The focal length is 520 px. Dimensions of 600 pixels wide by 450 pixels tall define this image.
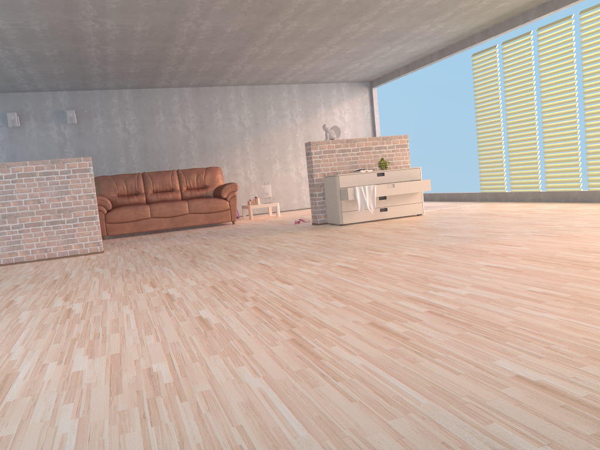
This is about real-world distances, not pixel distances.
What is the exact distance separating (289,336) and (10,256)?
454cm

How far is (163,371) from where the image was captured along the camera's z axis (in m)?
1.73

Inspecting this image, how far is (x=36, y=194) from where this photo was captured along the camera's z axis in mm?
5470

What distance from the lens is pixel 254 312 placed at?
2.42 meters

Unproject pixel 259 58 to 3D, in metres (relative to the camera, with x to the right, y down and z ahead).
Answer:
(-0.61, -2.51, 7.87)

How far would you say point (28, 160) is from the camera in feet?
28.5

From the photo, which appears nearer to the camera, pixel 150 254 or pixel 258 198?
pixel 150 254

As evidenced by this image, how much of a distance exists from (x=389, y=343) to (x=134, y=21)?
5109mm

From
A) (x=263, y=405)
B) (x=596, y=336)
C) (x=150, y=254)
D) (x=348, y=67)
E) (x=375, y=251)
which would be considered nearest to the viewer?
(x=263, y=405)

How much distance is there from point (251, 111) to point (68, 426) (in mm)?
8981

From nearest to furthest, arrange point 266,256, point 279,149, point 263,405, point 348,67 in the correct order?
point 263,405 < point 266,256 < point 348,67 < point 279,149

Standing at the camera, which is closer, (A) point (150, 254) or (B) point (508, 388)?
(B) point (508, 388)

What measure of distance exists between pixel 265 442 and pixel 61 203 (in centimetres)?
507

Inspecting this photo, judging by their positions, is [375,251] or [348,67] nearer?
[375,251]

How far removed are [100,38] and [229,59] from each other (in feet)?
6.85

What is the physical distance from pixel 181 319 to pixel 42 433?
108 cm

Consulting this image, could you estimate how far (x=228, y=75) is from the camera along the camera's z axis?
8.80 metres

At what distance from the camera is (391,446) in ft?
3.67

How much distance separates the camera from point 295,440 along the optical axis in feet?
3.89

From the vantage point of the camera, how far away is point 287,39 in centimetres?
694

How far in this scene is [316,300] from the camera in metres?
2.52

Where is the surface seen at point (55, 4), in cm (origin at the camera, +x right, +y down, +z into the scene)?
(-233, -210, 496)

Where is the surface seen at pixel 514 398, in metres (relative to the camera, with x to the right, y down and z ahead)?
(0.53, 0.43, 1.29)
